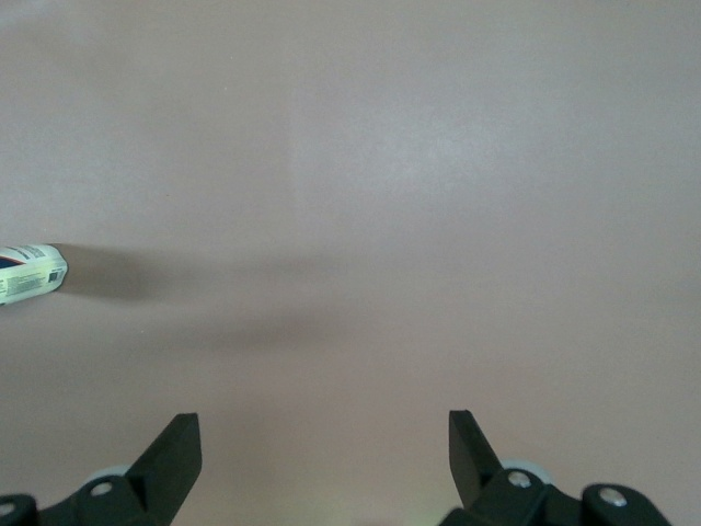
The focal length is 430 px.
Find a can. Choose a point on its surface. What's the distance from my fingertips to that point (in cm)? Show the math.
Where the fingertips would meet: pixel (325, 419), depth ≈ 16.4 cm
Can: pixel (32, 273), depth ≈ 52.5 cm
Forward = object depth - fingertip depth = 52.5 - 16.4 = 36.1 cm
Right of the fingertips ≈ -39.1 cm
Down from the fingertips ≈ -4.9 cm
Total distance = √(forward² + right² + down²) = √(36.1² + (-39.1)² + (-4.9)²) = 53.4 cm
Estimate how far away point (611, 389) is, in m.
0.646
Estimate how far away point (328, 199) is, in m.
0.603
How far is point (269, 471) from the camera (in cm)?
67.1
